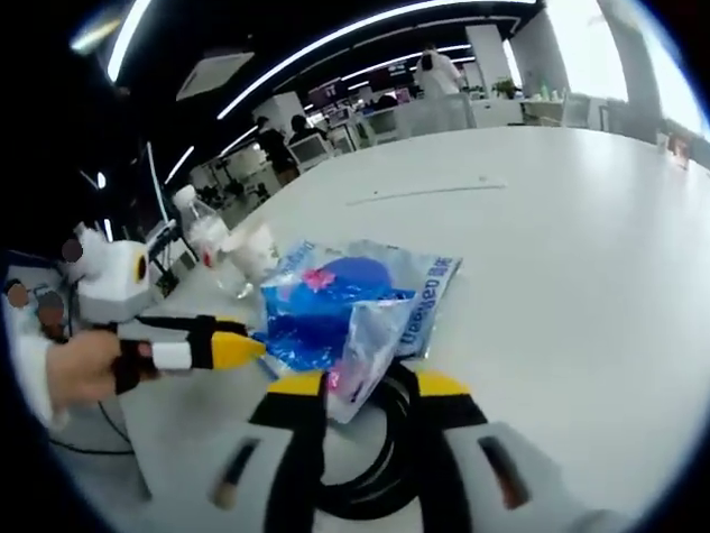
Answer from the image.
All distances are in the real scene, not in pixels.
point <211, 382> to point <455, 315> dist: 26.0 cm
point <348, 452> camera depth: 11.5 cm
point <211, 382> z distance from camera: 20.4 cm
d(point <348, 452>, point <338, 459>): 0.9 cm
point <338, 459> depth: 11.3 cm
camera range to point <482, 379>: 12.1 cm
